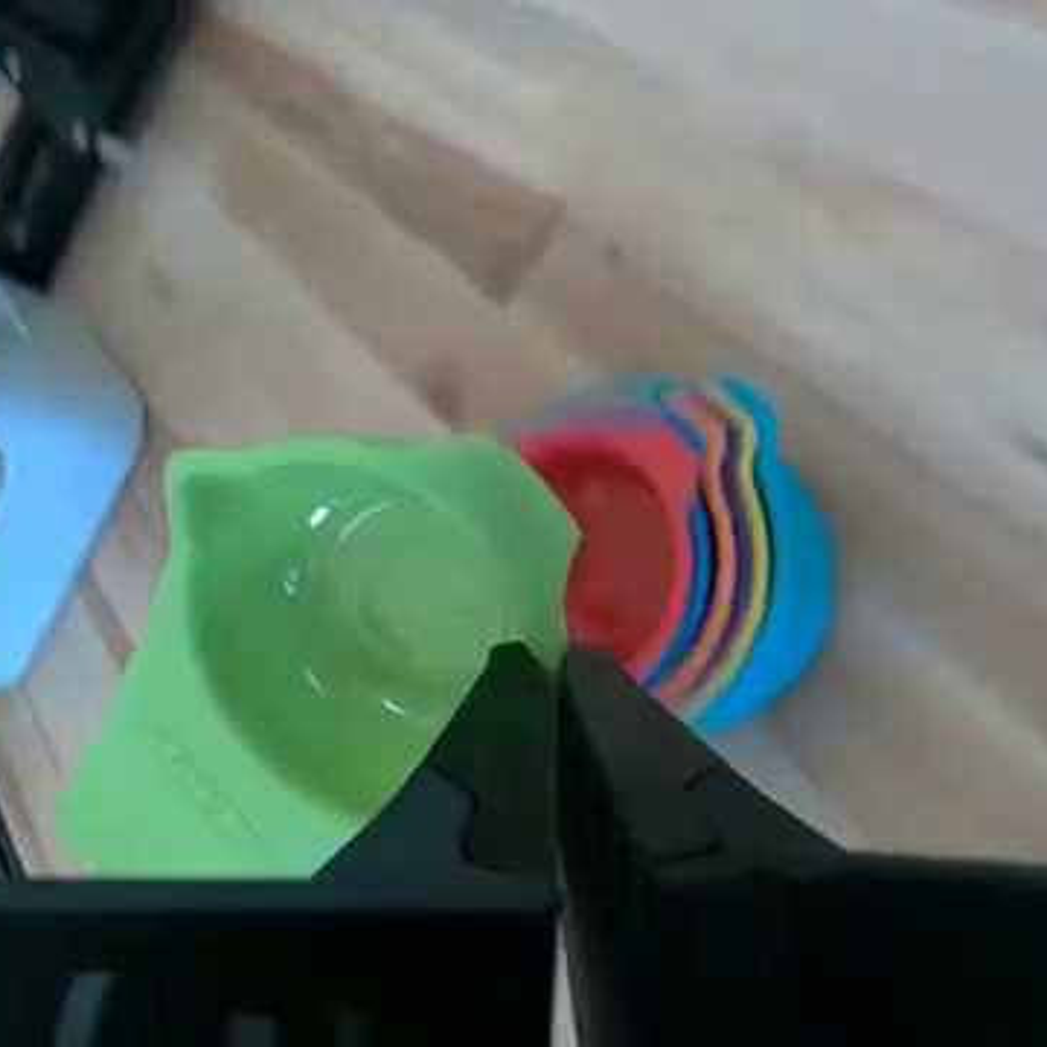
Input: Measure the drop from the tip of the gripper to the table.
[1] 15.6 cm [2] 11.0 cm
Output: [1] 15.6 cm
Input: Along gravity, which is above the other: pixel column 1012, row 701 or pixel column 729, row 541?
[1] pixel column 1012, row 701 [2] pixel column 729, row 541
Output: [2] pixel column 729, row 541
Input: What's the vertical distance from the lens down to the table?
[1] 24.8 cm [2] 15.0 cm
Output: [1] 24.8 cm
